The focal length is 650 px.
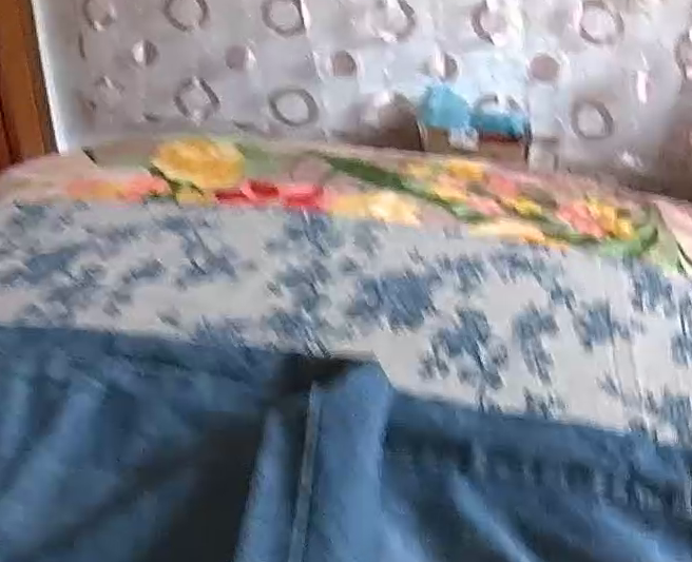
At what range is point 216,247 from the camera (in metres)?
0.500

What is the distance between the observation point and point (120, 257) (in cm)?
48.5

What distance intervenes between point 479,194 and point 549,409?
99.1 cm

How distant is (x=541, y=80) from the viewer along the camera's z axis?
1.916m

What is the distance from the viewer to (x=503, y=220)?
46.98 inches

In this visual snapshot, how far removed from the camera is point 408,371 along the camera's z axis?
0.376 m

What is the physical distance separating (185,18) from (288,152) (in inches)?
34.30

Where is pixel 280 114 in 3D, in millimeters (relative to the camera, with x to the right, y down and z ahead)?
(-195, -544, 2104)

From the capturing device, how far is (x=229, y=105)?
6.935 feet

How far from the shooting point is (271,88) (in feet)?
6.767

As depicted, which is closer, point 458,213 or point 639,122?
point 458,213

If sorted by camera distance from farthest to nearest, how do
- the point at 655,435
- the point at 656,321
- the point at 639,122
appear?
the point at 639,122 > the point at 656,321 > the point at 655,435

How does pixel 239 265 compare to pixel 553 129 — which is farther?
pixel 553 129

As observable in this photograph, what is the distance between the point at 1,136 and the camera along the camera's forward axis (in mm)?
1206

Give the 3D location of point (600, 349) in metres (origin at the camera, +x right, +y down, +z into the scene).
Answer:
(0.165, 0.036, 0.408)

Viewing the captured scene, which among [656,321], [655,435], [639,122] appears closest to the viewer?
[655,435]

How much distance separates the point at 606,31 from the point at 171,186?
136.9 cm

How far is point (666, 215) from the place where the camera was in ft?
4.305

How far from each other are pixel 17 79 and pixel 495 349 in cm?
124.9

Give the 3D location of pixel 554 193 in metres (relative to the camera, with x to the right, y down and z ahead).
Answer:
(0.435, -0.198, 1.348)

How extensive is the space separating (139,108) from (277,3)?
1.974 ft

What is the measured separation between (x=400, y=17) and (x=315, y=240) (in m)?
1.608

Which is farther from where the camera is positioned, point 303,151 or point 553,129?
point 553,129
